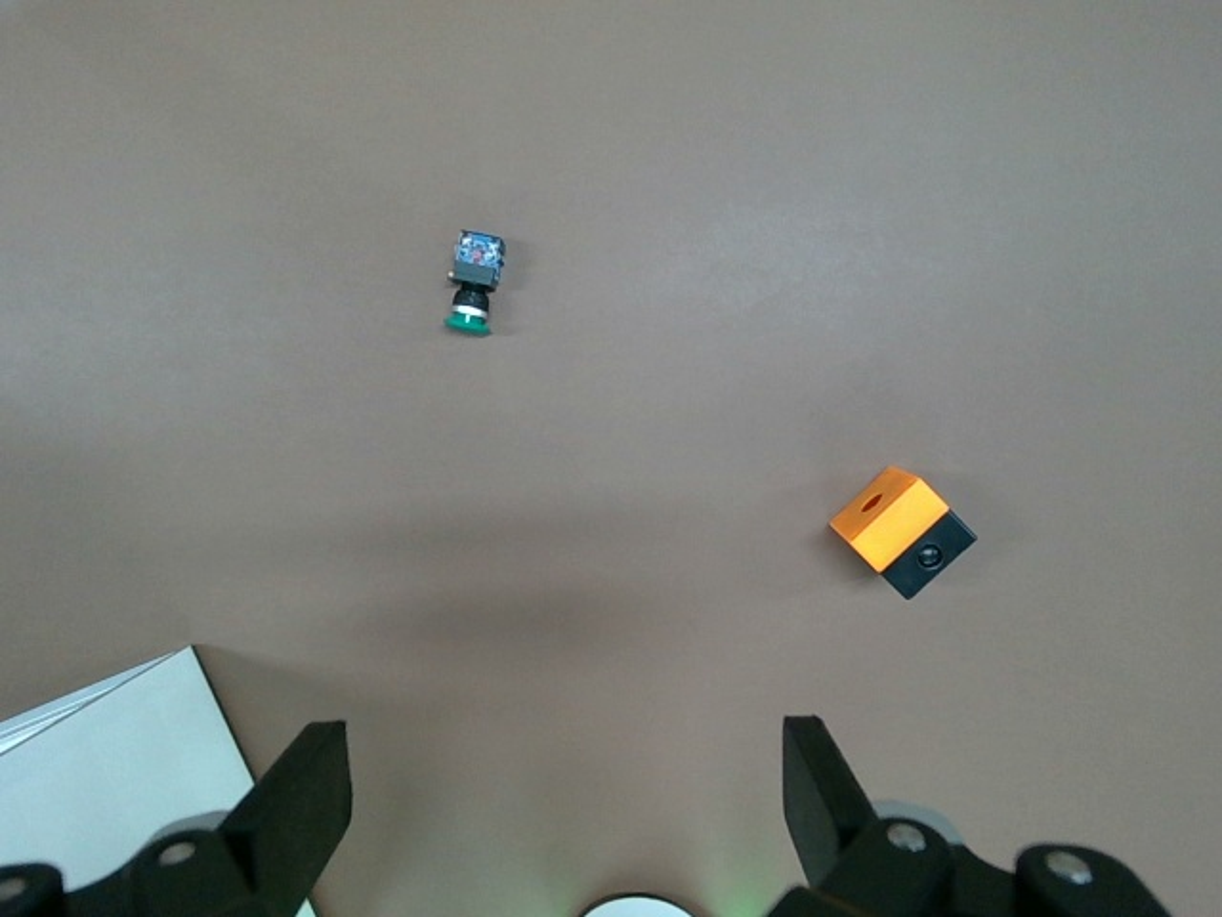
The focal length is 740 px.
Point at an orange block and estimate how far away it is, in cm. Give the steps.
Position in the image: (898, 507)
Edge pixels: (853, 549), (925, 481)
Size in pixels = √((925 - 853)² + (549 - 481)²) = 99 px
Actual size ≈ 7.4 cm
Depth = focal length · actual size / size in pixels = 740 · 7.4 / 99 = 55.3 cm
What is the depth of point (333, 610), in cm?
66.8
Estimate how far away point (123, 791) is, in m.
0.55
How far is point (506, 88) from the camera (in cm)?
60.1
